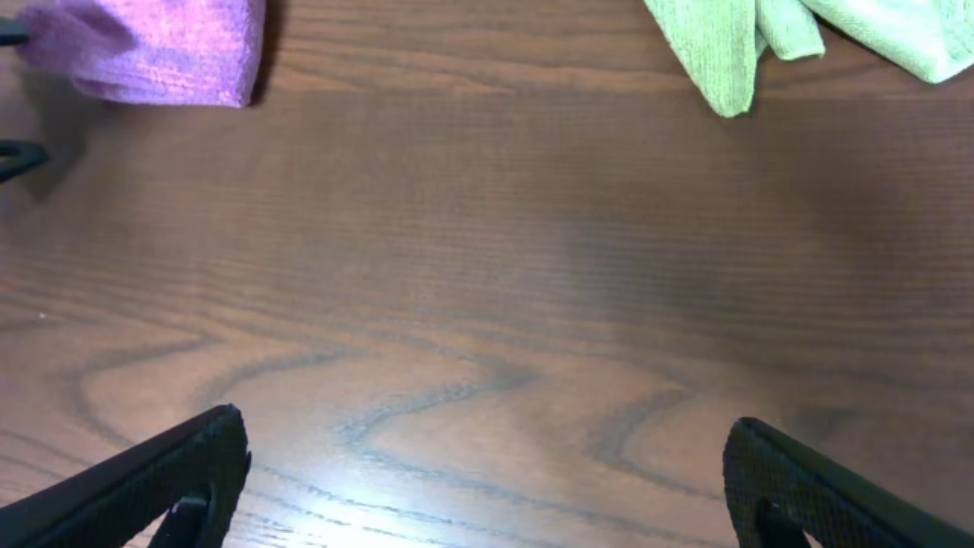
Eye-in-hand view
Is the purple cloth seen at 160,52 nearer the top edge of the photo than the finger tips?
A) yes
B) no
A

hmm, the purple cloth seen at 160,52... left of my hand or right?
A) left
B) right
A

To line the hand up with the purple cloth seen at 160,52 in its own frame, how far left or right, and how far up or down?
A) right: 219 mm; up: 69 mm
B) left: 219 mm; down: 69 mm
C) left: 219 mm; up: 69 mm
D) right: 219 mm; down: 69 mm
C

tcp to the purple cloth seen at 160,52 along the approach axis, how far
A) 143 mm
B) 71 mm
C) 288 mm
C

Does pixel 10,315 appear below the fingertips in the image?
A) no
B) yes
A

